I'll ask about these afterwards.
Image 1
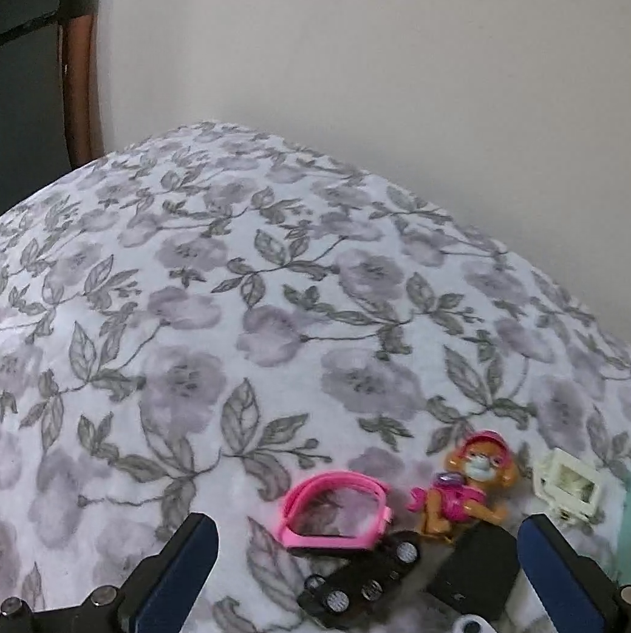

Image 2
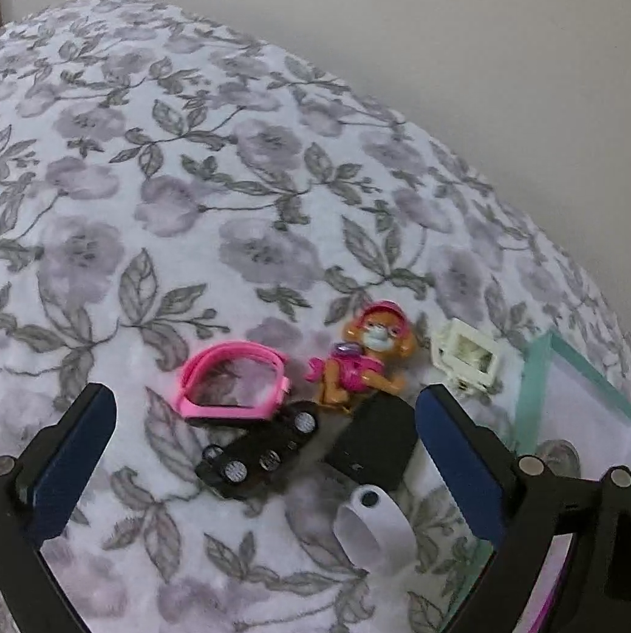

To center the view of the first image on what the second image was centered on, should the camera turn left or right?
Right

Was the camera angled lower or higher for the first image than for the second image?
Higher

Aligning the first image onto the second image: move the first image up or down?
Up

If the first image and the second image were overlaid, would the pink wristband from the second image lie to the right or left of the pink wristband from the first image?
Left

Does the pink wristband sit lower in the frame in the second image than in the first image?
No

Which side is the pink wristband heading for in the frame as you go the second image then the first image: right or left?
Right

